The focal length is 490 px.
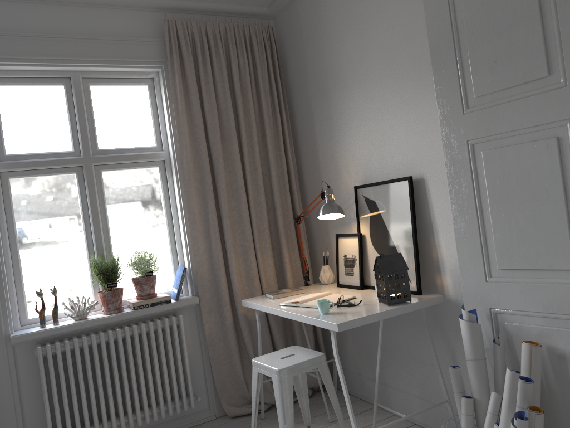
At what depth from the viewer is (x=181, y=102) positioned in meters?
3.20

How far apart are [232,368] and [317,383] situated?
61 centimetres

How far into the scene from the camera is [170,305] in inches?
123

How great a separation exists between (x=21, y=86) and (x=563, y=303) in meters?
3.08

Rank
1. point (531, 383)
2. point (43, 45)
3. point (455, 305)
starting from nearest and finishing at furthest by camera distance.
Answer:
point (531, 383) < point (455, 305) < point (43, 45)

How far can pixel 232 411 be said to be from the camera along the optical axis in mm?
3226

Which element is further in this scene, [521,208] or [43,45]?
[43,45]

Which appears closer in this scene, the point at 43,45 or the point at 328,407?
the point at 43,45

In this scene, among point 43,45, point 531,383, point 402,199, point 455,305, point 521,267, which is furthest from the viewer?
point 43,45

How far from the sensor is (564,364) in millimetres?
1876

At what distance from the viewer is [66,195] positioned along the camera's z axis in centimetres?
307

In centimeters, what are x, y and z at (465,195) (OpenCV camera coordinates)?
(78, -7, 213)

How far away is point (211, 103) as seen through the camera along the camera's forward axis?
328cm

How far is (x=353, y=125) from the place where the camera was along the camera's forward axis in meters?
3.00

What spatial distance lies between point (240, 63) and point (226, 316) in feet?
5.70

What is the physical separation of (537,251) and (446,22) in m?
1.02

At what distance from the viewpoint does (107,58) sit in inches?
122

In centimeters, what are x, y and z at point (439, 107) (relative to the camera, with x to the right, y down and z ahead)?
(68, -46, 219)

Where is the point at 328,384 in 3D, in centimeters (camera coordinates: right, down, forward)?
(23, 90, 257)

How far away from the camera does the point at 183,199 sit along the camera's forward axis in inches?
129

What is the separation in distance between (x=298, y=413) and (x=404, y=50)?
228cm

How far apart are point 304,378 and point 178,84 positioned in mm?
1982
